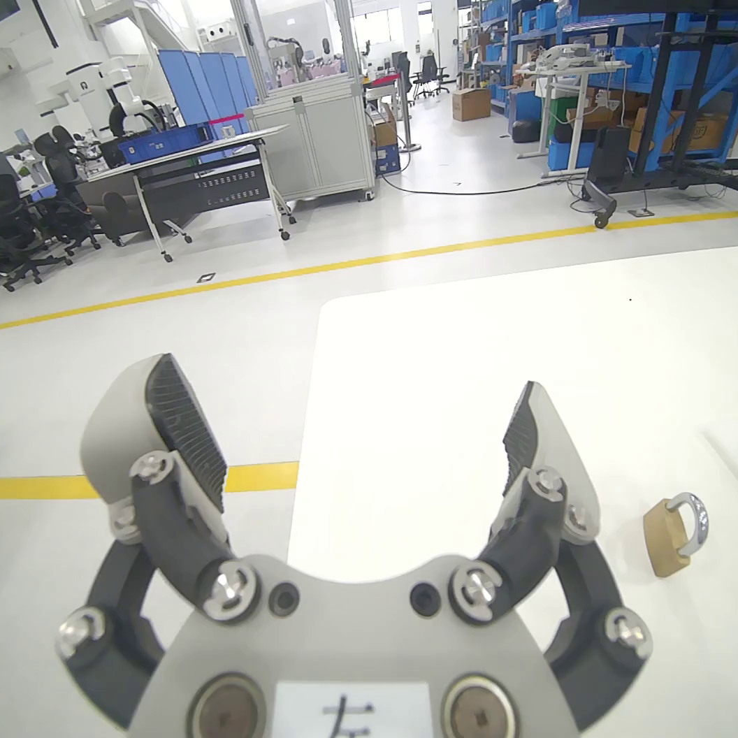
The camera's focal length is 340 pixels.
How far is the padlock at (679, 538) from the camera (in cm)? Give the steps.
Actual size ~ 4.3 cm
Endpoints: (664, 499), (689, 564)
Size in the image = sqrt((689 - 664)**2 + (564 - 499)**2) = 70 px
Depth = focal length * actual size / size in the image = 340 * 4.3 / 70 = 20.9 cm
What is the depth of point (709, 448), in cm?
27.1
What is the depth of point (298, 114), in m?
2.573
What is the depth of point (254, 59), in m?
2.416
